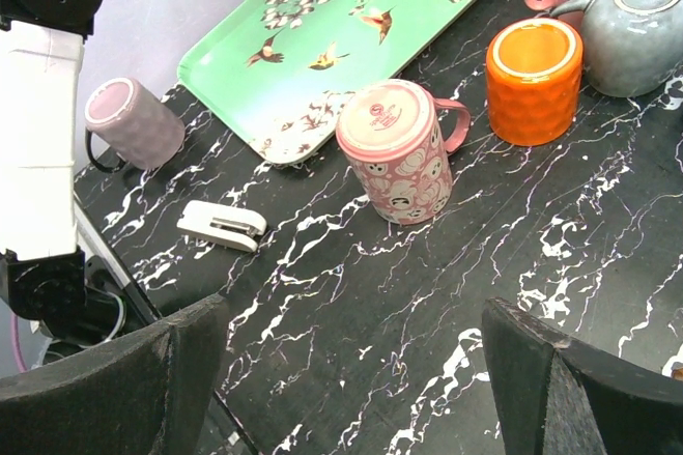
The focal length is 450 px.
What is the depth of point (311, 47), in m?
0.60
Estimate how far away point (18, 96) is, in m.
0.34
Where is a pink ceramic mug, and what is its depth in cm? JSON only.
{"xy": [389, 134], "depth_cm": 36.6}
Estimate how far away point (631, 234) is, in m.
0.39
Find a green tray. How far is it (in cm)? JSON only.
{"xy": [276, 90], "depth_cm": 58.8}
